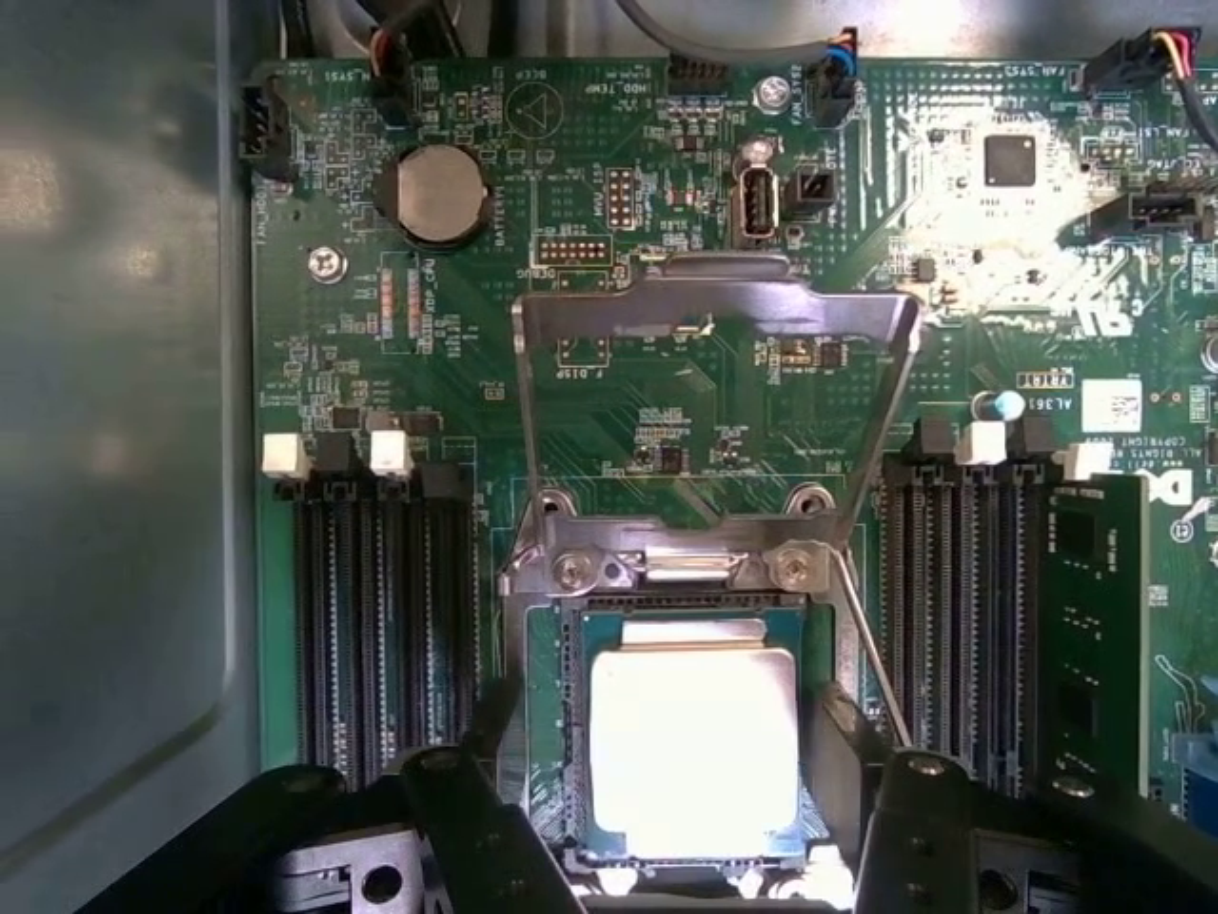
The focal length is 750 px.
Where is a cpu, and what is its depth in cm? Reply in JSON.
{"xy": [695, 753], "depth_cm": 15.3}
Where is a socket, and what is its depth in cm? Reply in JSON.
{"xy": [575, 709], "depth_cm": 15.7}
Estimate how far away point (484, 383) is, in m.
0.16
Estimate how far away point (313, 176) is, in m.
0.16
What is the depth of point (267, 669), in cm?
15.8
